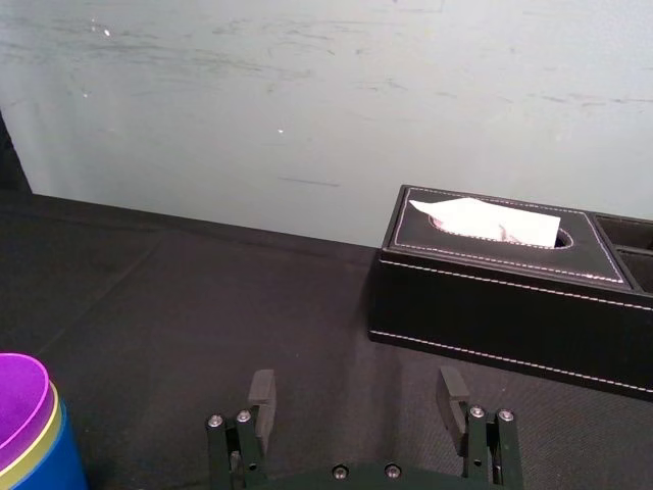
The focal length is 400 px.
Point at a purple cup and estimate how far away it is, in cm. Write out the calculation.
Location: (26, 392)
Edges: (27, 355), (27, 448)
Size in the image = 448 - 355 = 93 px
Actual size ~ 4.1 cm
Distance = focal length * actual size / size in the image = 400 * 4.1 / 93 = 17.6 cm
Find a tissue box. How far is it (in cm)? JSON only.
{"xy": [563, 311], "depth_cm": 28.3}
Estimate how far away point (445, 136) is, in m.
0.630
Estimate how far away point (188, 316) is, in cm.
36.6
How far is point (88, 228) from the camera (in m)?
0.487
